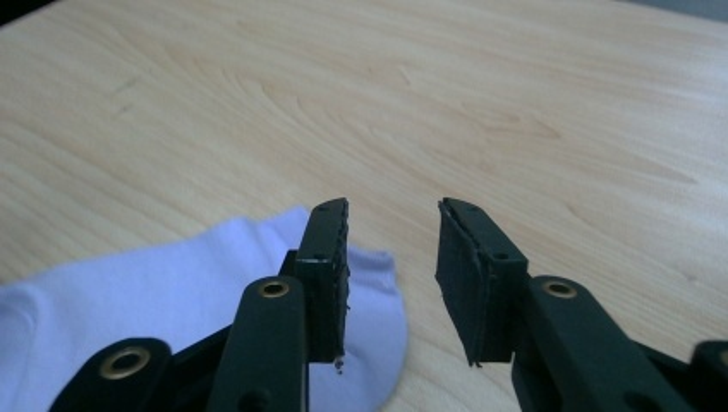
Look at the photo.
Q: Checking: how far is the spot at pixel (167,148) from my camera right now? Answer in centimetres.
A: 21.7
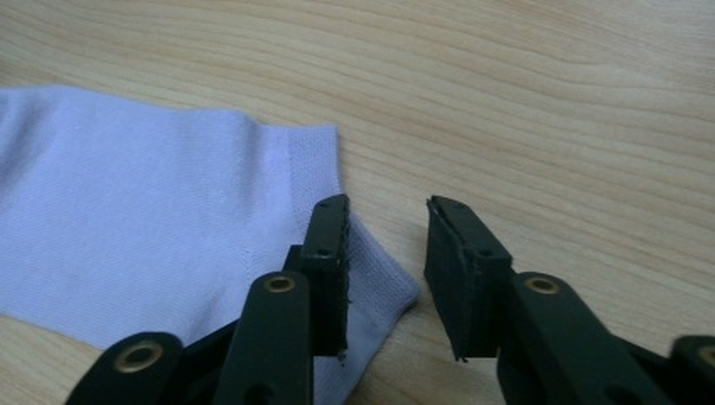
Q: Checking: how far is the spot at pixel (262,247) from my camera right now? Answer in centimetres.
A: 10.6
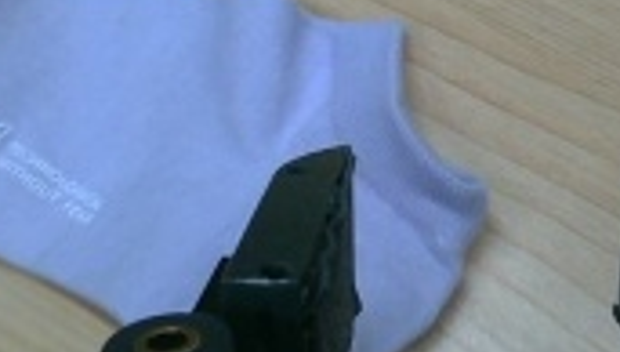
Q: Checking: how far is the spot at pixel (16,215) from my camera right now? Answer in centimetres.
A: 18.9
